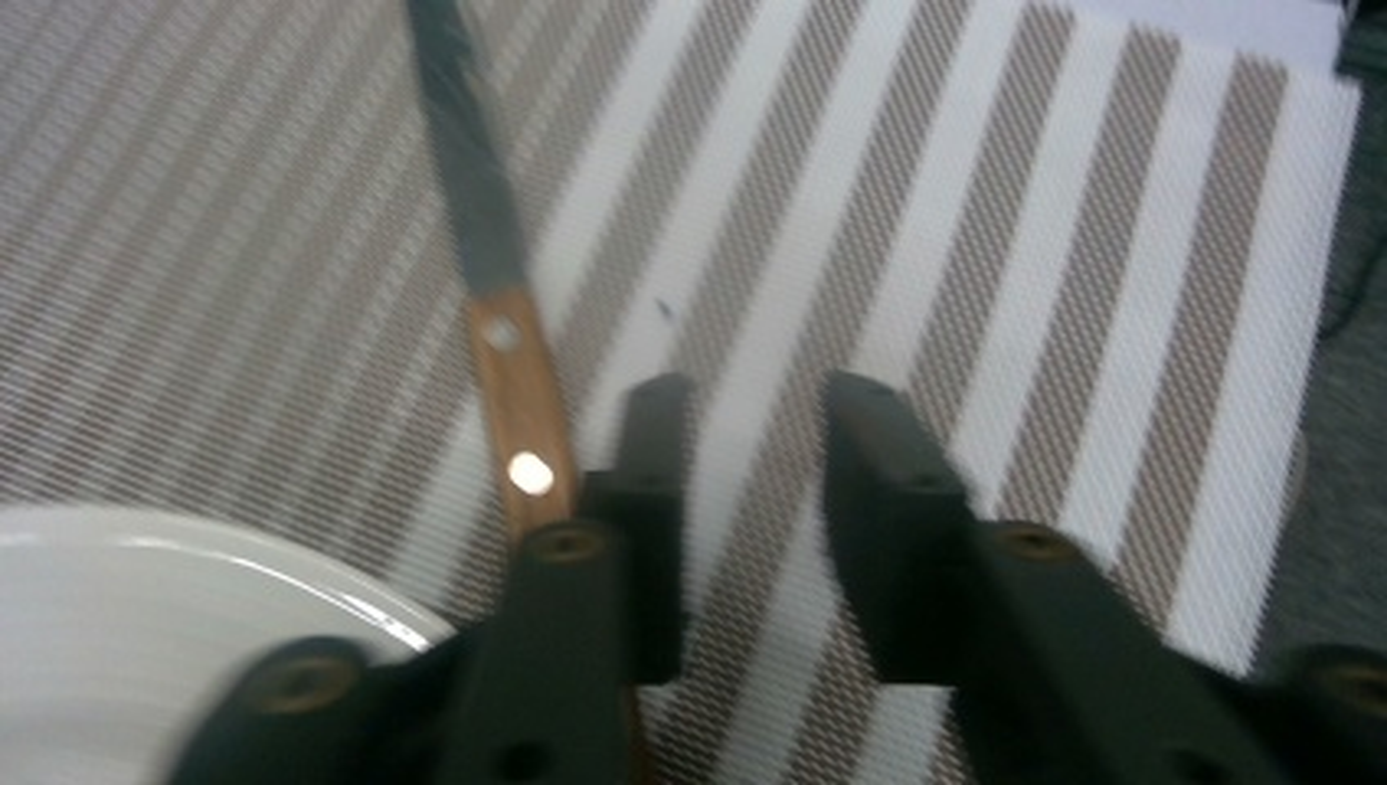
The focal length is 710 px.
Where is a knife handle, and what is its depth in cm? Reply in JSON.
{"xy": [518, 381], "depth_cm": 13.2}
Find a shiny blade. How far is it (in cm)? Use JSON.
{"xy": [482, 217], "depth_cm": 14.9}
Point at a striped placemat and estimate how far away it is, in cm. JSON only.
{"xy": [986, 201], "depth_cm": 14.6}
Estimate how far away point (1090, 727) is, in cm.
4.8
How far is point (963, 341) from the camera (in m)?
0.14
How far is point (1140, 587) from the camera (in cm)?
12.7
